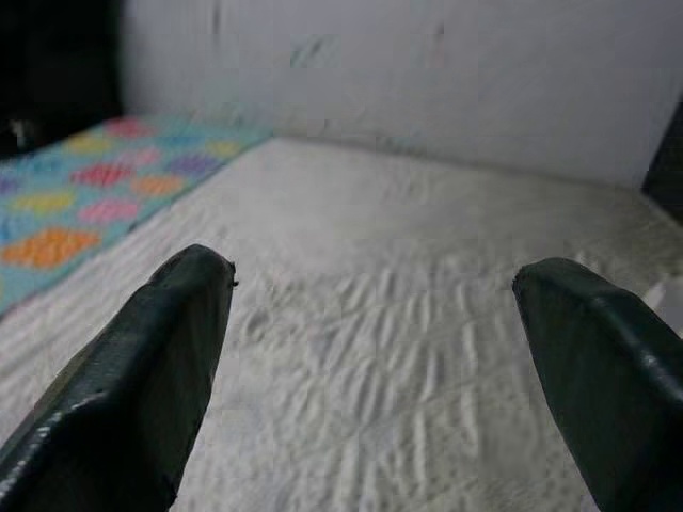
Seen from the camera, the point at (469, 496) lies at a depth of 46.8 cm.
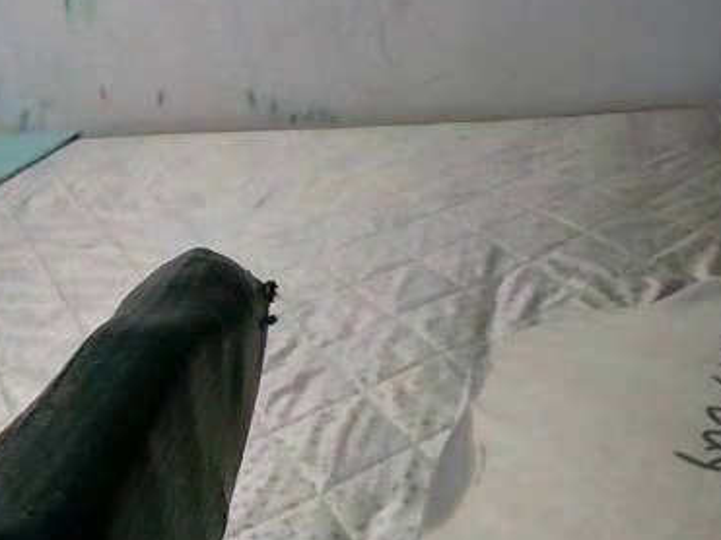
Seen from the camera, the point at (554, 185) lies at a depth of 111.9 cm.
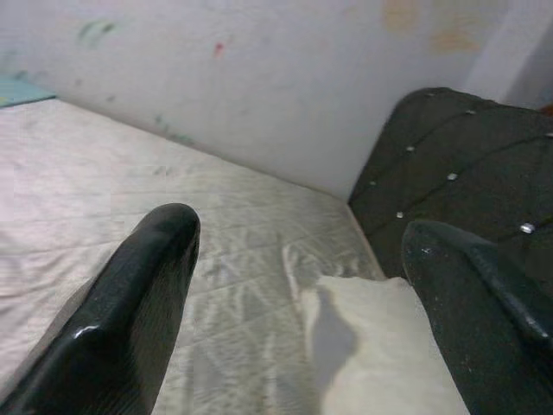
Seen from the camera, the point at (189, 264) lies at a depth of 9.2 cm.
